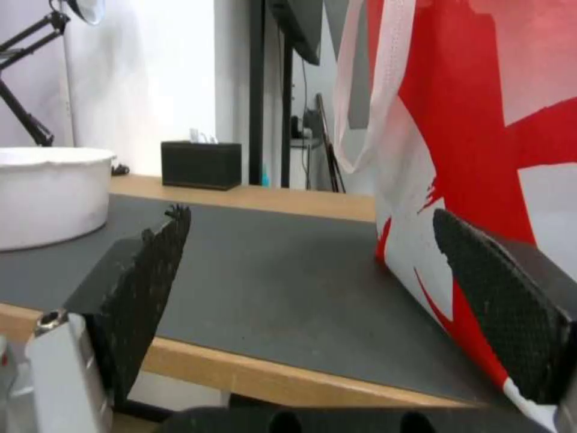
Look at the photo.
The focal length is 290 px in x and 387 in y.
Input: Distance from the spot at x=181, y=300 to the spot at x=430, y=317?
A. 1104 millimeters
B. 278 millimeters
C. 139 millimeters
D. 554 millimeters
Output: B
Input: The spot at x=525, y=215 — depth?
A. 102 millimeters
B. 33 millimeters
C. 58 millimeters
D. 180 millimeters
Output: D
Input: what is distance between the spot at x=39, y=93 and the spot at x=528, y=229
A. 1321 millimeters
B. 2885 millimeters
C. 13756 millimeters
D. 6299 millimeters
Output: A
Input: How far is the spot at x=503, y=190 from where the picture was taken?
A. 188 millimeters
B. 365 millimeters
C. 708 millimeters
Output: A
Input: Estimate depth: the spot at x=407, y=236.
A. 151 millimeters
B. 81 millimeters
C. 280 millimeters
Output: C
Input: Measured from the camera, is the spot at x=181, y=300 farther than the spot at x=528, y=229?
A. No
B. Yes
Output: B
Input: Find the distance between the spot at x=430, y=317 and the camera.
A. 318 millimeters
B. 149 millimeters
Output: A
Input: How far back from the lens is the spot at x=39, y=93?
A. 985 millimeters
B. 407 millimeters
C. 1533 millimeters
D. 633 millimeters
Output: A
